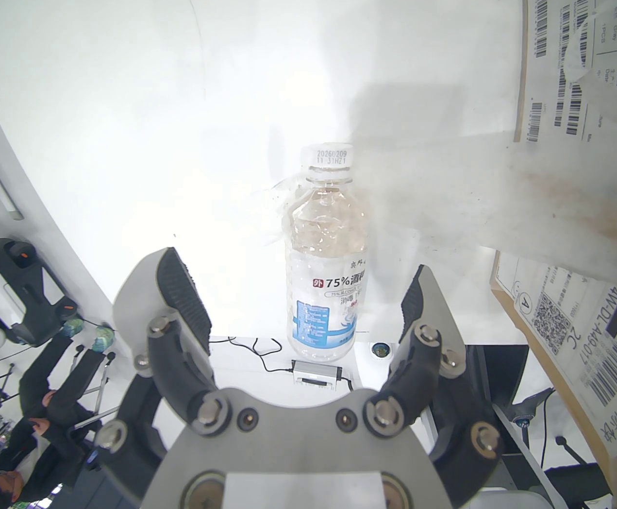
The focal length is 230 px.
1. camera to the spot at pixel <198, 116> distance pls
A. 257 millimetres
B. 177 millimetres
B
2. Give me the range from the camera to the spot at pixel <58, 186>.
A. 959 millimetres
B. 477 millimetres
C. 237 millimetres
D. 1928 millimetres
C
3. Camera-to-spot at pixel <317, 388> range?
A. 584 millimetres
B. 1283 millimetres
B
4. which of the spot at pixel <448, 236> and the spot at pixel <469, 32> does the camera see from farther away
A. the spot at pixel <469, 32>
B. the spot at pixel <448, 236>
B
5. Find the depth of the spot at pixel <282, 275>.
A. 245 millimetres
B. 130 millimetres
A
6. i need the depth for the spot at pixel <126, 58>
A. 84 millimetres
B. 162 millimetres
B
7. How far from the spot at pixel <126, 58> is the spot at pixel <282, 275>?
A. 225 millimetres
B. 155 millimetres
A
